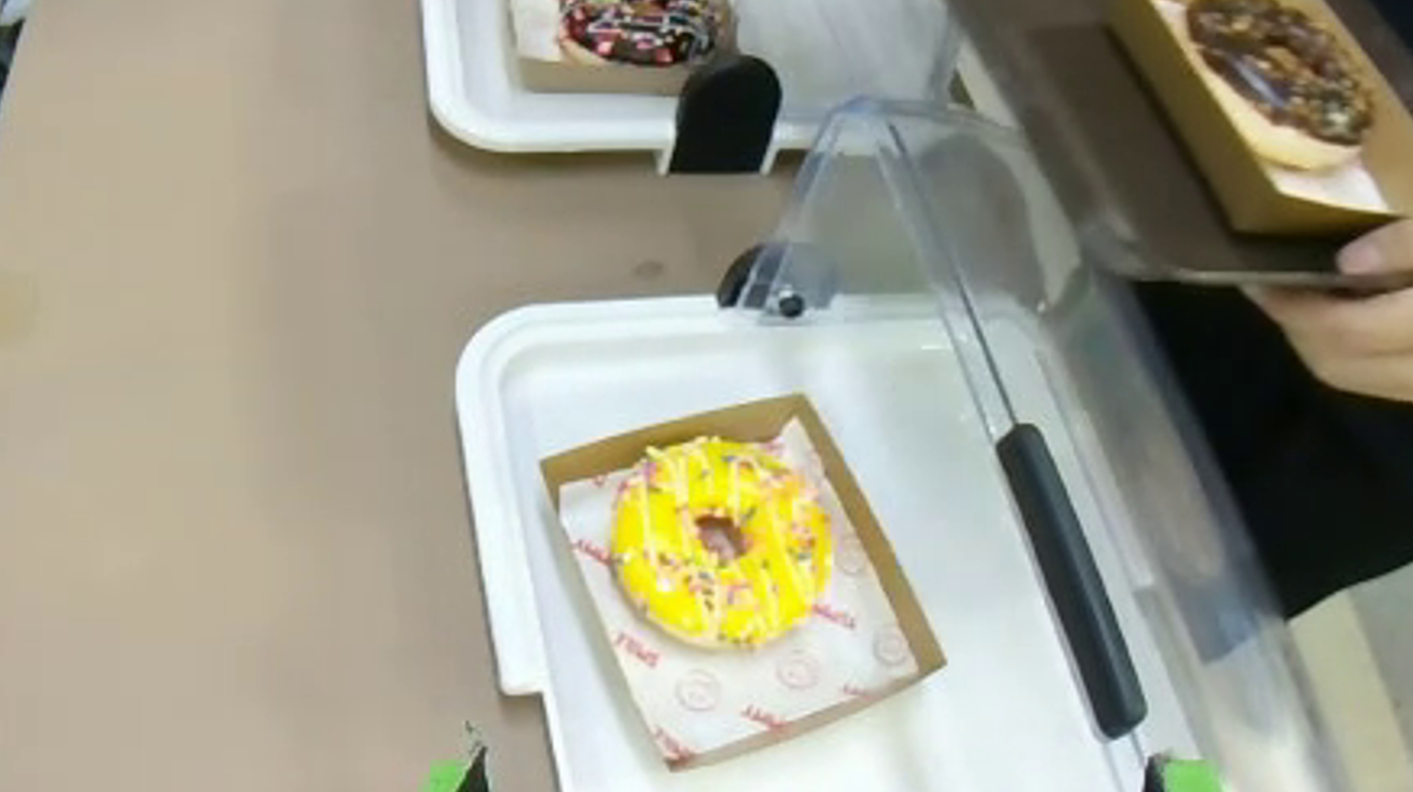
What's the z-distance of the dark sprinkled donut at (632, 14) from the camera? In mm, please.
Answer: 622 millimeters
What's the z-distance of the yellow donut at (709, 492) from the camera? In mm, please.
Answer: 490 millimeters
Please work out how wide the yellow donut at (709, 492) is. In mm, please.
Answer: 93 millimeters
